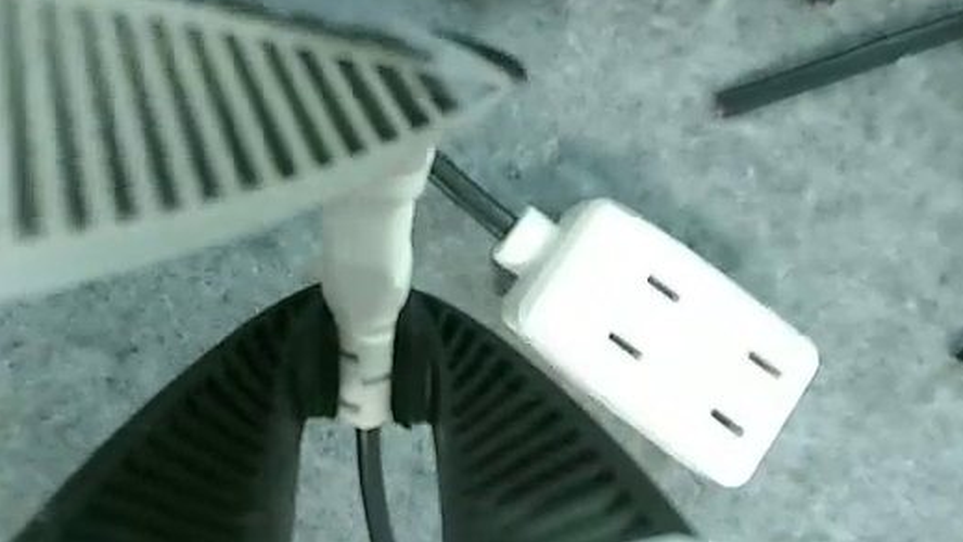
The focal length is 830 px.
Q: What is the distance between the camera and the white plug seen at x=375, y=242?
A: 9.2 centimeters.
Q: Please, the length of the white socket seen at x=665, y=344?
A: Maybe 5.0 centimeters.
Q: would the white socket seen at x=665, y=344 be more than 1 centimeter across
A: Yep
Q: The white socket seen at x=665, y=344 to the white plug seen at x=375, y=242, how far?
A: About 6.9 centimeters apart.
